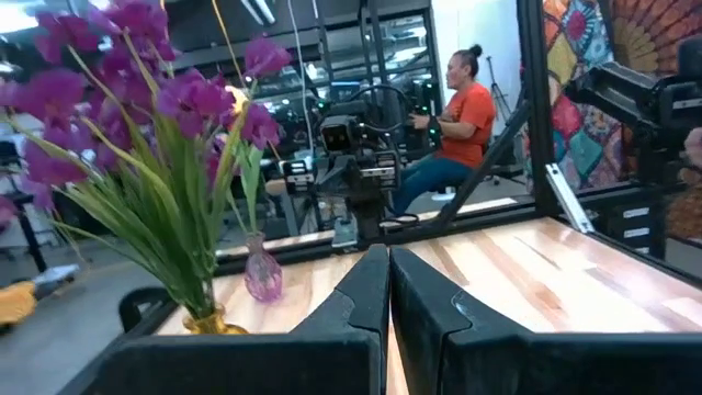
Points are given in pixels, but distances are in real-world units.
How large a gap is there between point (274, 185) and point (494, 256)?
1.695 m

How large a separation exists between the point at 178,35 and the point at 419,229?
3527 mm

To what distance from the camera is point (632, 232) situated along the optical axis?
28.47 inches

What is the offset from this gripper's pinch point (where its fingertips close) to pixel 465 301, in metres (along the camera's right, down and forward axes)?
(0.012, 0.001, -0.040)

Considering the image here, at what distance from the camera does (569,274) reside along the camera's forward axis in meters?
0.493

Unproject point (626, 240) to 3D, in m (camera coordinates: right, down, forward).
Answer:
(0.563, 0.082, 0.727)

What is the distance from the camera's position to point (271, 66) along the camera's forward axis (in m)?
0.219

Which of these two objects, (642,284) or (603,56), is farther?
(603,56)

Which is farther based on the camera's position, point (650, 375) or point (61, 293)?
point (61, 293)

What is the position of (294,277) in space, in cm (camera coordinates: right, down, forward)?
(-11.4, 14.4, 67.3)

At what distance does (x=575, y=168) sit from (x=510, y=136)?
9.689 ft

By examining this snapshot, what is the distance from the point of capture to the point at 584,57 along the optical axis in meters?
2.454

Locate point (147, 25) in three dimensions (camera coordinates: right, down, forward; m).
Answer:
(-0.122, -0.103, 0.208)

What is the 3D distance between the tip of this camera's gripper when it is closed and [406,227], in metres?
0.682

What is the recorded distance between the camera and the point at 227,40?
129.63 inches

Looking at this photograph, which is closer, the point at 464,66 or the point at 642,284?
the point at 642,284

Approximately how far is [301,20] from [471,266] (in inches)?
132.39

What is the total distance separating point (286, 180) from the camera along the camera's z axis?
57.9 cm

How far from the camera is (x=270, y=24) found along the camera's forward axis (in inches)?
130.74

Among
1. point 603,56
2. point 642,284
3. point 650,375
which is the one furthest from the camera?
point 603,56

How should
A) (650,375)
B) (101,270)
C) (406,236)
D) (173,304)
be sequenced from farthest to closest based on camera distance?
(101,270) > (406,236) > (173,304) > (650,375)

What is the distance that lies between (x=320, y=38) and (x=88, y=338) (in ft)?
9.970

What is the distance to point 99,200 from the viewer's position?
244 millimetres

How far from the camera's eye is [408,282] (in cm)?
8.0

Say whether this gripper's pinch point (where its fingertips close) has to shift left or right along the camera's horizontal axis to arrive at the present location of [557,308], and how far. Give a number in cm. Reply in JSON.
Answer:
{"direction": "right", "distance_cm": 23.4}

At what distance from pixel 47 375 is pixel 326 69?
3.076 metres

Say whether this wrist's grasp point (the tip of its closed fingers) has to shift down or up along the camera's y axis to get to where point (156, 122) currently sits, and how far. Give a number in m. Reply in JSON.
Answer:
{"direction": "up", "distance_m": 0.073}
